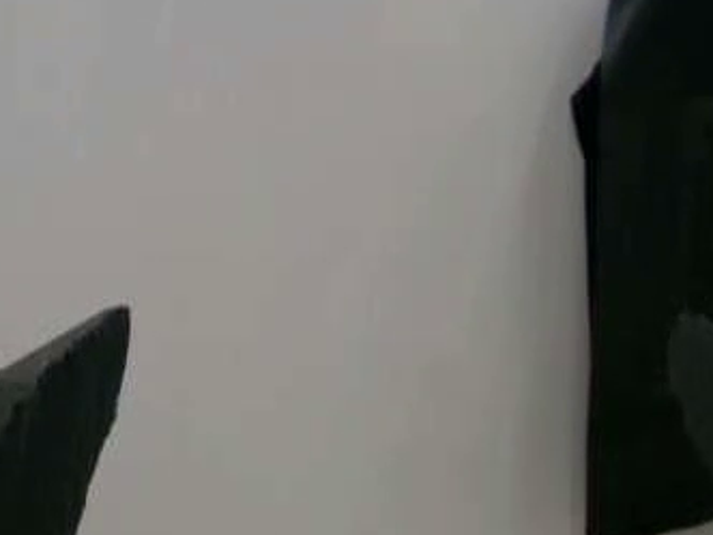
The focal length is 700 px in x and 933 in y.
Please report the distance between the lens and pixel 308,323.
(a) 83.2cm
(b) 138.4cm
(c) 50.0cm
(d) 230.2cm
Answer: (c)
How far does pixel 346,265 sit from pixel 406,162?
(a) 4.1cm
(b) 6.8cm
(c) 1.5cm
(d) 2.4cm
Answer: (b)
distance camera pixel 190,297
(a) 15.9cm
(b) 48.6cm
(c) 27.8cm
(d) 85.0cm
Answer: (b)
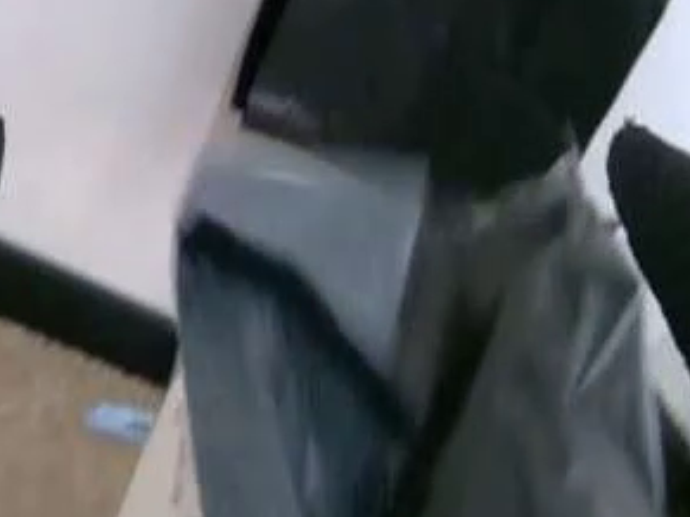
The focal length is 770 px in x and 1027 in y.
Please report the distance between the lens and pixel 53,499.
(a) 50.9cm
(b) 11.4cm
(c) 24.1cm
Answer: (a)
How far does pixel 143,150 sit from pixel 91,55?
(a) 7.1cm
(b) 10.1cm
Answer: (a)
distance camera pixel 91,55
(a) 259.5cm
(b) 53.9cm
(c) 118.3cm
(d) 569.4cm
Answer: (b)
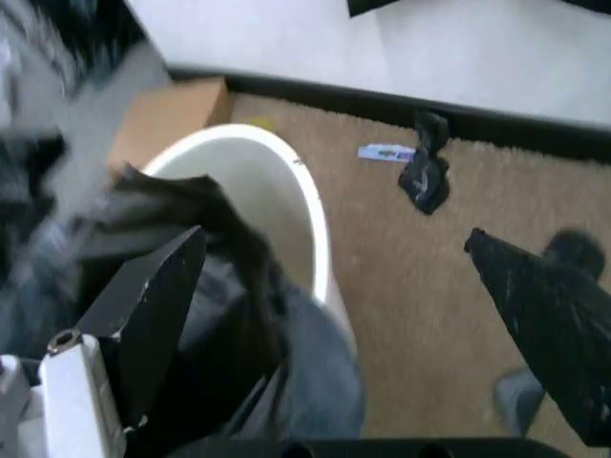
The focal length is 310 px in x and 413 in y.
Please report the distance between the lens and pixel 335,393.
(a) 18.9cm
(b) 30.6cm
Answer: (a)
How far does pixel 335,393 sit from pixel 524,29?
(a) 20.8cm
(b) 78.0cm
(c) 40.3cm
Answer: (c)
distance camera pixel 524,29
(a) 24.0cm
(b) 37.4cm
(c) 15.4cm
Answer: (b)
